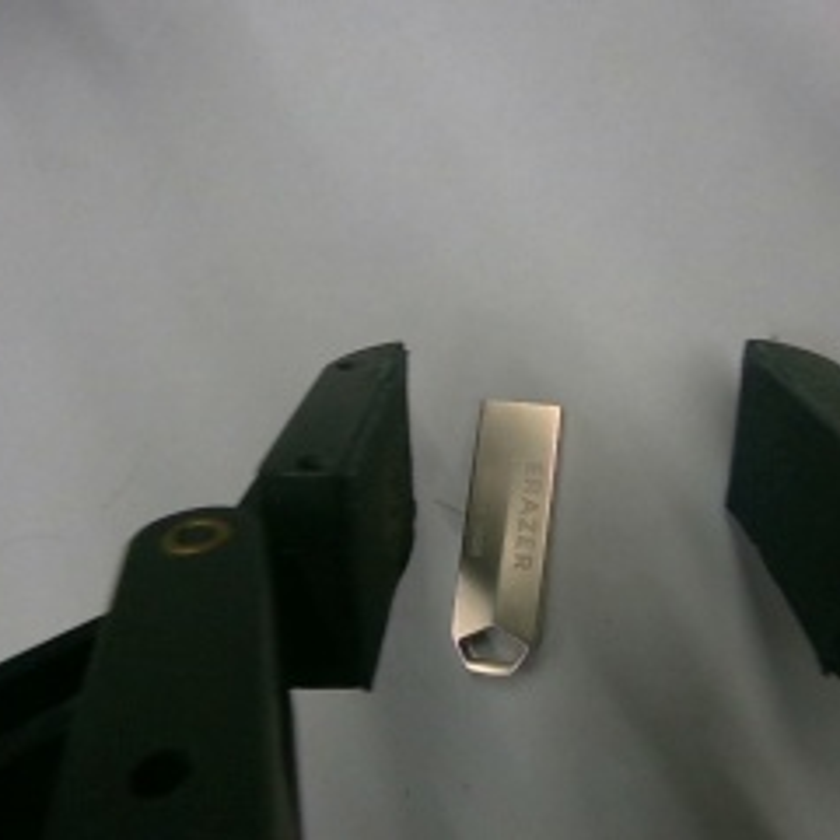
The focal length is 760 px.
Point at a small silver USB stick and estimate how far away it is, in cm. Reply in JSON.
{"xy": [509, 533], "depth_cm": 11.0}
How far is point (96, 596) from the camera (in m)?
0.12
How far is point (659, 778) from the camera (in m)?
0.10
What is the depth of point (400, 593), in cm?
11.2
